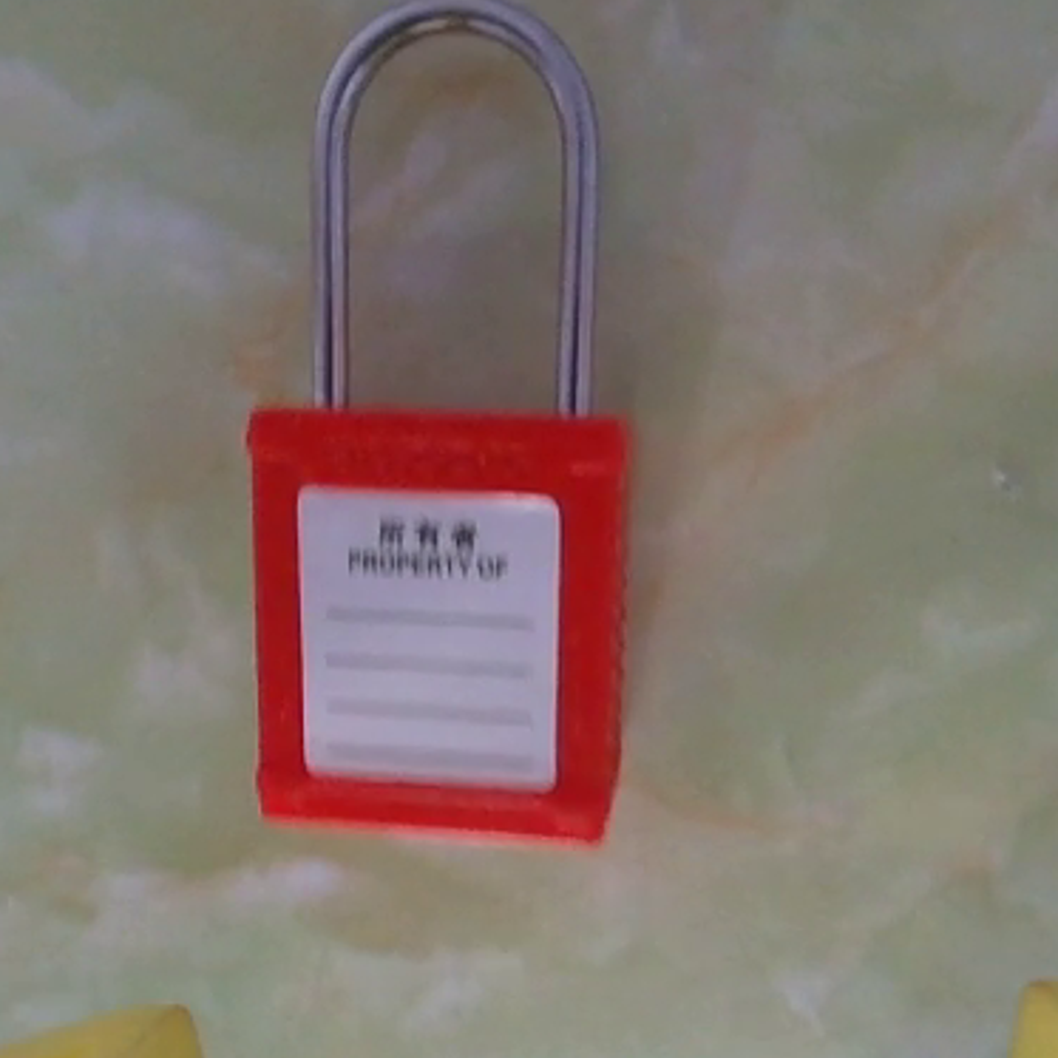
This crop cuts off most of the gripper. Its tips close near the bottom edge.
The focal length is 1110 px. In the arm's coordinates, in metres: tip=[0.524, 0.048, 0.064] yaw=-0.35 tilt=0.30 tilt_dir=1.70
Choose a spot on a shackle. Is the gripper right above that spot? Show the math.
Shackle: at (472, 15)
Going straight down, the gripper lands at: (651, 844)
Error right in the picture ≈ -0.016 m
Error up in the picture ≈ 0.094 m
Picture right, in the arm's axes = (cos(yaw), sin(yaw)) = (cos(-0.35), sin(-0.35)) = (0.939, -0.343)
Picture up, in the arm's axes = (-sin(yaw), cos(yaw)) = (0.343, 0.939)
Move = error right × picture right + error up × picture up = -0.016 × (0.939, -0.343) + 0.094 × (0.343, 0.939) = (0.017, 0.094) m
New position = tip + move = (0.524, 0.048) + (0.017, 0.094) = (0.541, 0.142) m
Length of the move = √(0.017² + 0.094²) = 0.096 m
Lined up (within 0.02 m)? 0.096 ≥ 0.02, so no
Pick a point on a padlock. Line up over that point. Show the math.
Padlock: at (441, 548)
Going straight down, the gripper lands at: (651, 844)
Error right in the picture ≈ -0.019 m
Error up in the picture ≈ 0.040 m
Picture right, in the arm's axes = (cos(yaw), sin(yaw)) = (cos(-0.35), sin(-0.35)) = (0.939, -0.343)
Picture up, in the arm's axes = (-sin(yaw), cos(yaw)) = (0.343, 0.939)
Move = error right × picture right + error up × picture up = -0.019 × (0.939, -0.343) + 0.040 × (0.343, 0.939) = (-0.004, 0.044) m
New position = tip + move = (0.524, 0.048) + (-0.004, 0.044) = (0.520, 0.092) m
Length of the move = √((-0.004)² + 0.044²) = 0.044 m
Lined up before moving (within 0.02 m)? 0.044 ≥ 0.02, so no
